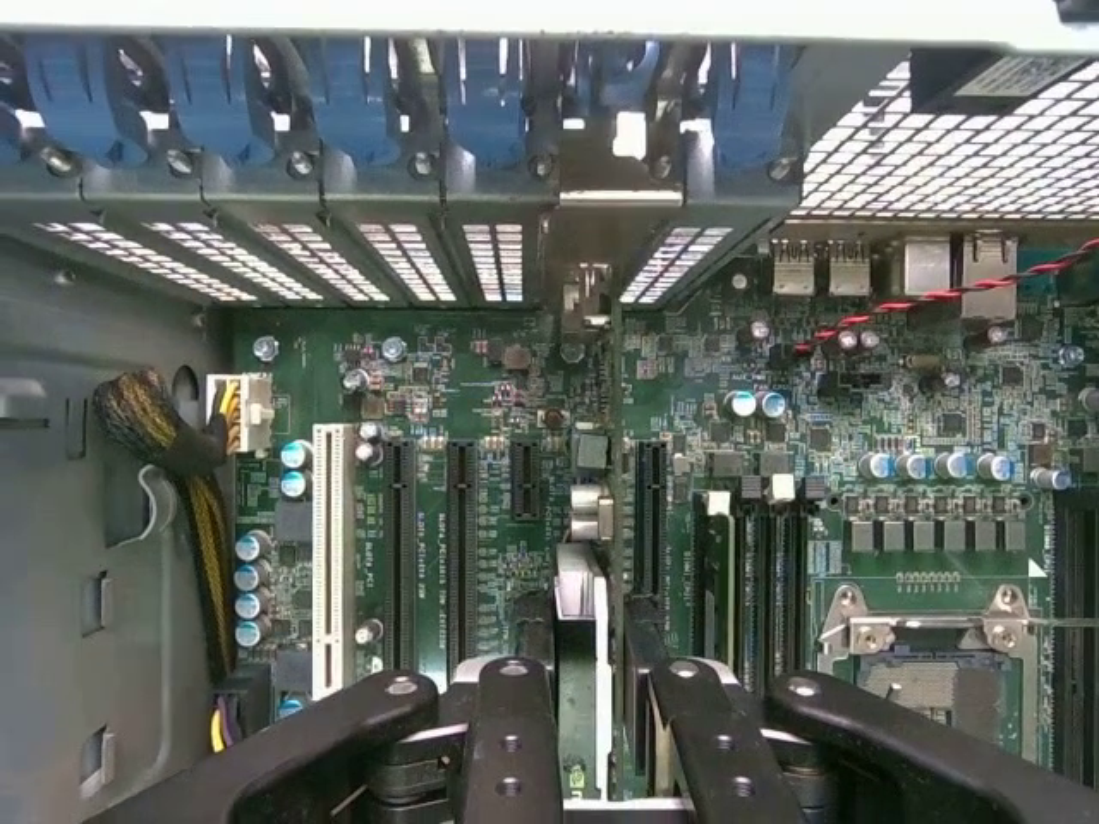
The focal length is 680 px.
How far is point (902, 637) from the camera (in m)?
0.23
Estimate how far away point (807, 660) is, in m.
0.23
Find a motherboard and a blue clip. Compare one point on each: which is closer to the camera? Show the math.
Motherboard: at (842, 498), depth: about 22.6 cm
Blue clip: at (81, 90), depth: about 9.8 cm
Depths: 9.8 < 22.6
Closer: blue clip
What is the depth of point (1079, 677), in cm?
22.6
